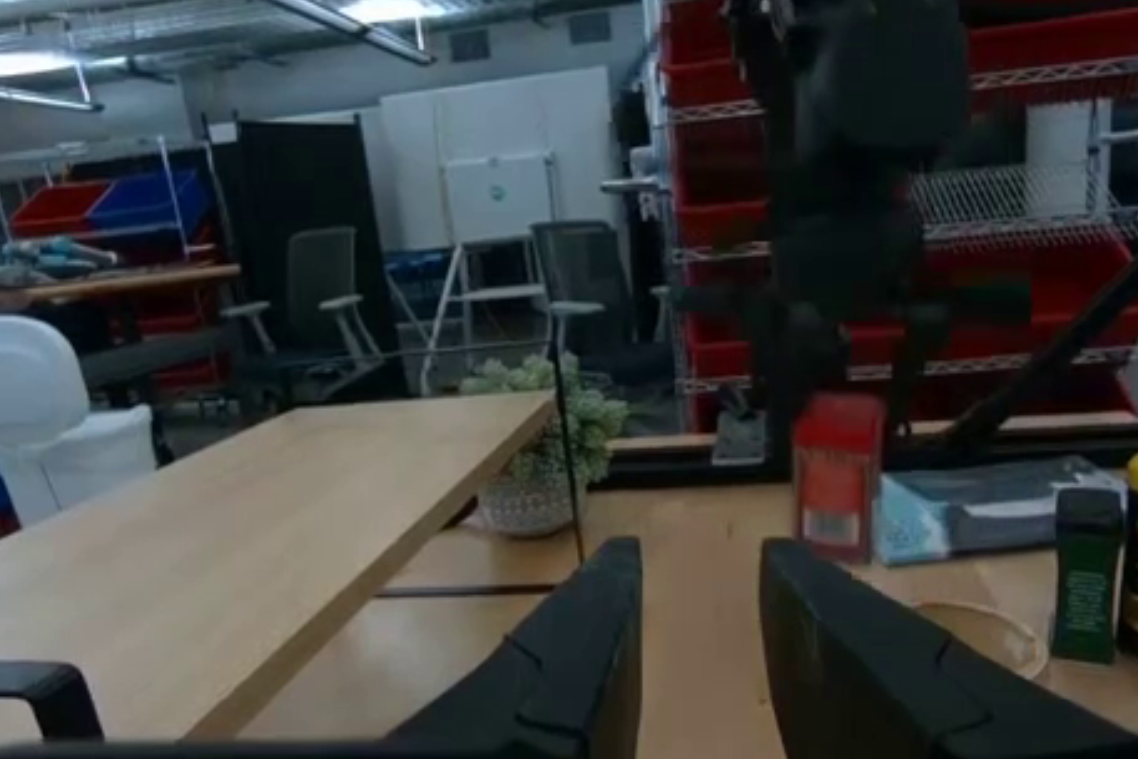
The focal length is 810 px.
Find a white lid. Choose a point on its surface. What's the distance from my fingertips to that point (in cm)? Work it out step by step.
Where the fingertips would meet: pixel (713, 580), depth ≈ 11.0 cm
White lid: pixel (3, 377), depth ≈ 231.3 cm
Forward = object depth - fingertip depth = 231.3 - 11.0 = 220.3 cm
Right of the fingertips ≈ -185.1 cm
Down from the fingertips ≈ -20.1 cm
Total distance = sqrt(forward^2 + right^2 + down^2) = sqrt(220.3^2 + (-185.1)^2 + (-20.1)^2) = 288.4 cm
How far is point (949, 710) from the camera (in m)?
0.063
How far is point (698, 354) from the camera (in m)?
2.129
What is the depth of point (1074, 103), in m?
2.053
